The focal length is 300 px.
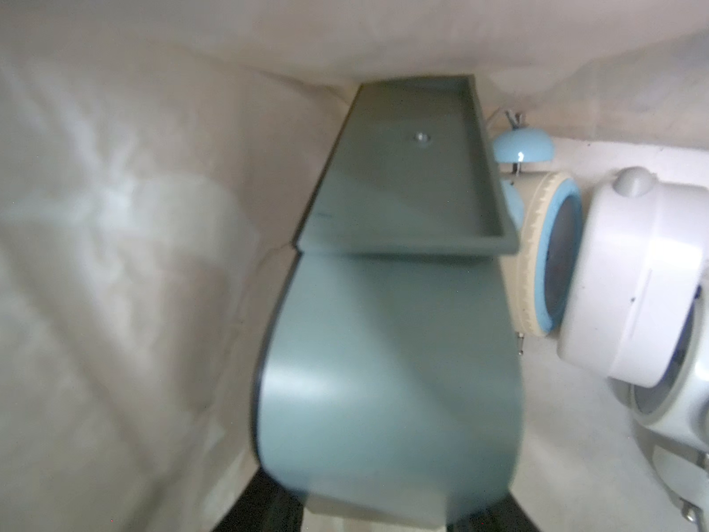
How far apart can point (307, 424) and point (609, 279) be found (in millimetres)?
118

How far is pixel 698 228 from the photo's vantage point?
0.307ft

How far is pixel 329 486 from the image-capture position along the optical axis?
0.175 ft

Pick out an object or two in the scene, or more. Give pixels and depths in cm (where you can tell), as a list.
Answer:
- pale blue twin-bell clock [548, 253]
- white round clock [645, 276]: 9.9 cm
- grey-green alarm clock [386, 369]

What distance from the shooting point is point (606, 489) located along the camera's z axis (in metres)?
0.149

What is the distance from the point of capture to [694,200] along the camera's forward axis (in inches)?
3.79

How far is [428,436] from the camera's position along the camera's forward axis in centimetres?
4.6

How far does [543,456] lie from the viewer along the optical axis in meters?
0.160

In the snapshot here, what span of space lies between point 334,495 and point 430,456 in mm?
21

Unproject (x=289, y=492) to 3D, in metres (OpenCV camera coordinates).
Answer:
(-0.013, 0.044, 0.063)

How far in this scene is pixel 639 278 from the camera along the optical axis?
0.100 m

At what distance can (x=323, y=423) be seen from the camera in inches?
1.93

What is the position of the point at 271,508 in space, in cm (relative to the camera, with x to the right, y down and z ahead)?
(-1.6, 4.4, 6.0)
